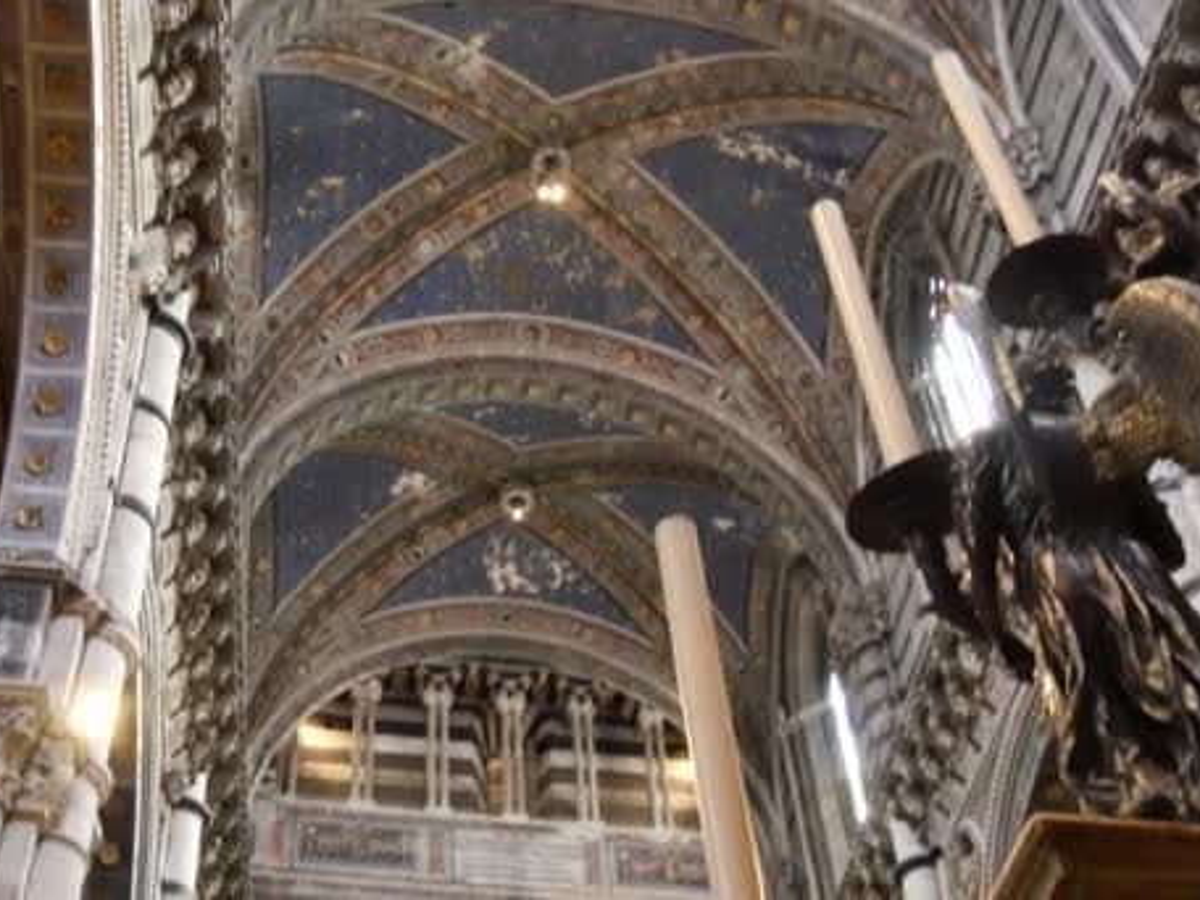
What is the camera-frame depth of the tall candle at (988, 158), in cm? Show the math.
Edges: (939, 49), (1030, 240)
Physical span across the line of sight: about 40.9 cm
Span in pixels = sqrt((1030 - 939)^2 + (240 - 49)^2) = 212 px
Focal length: about 1590 px
Distance from the camera = focal length * physical span / span in pixels = 1590 * 40.9 / 212 = 306.8 cm
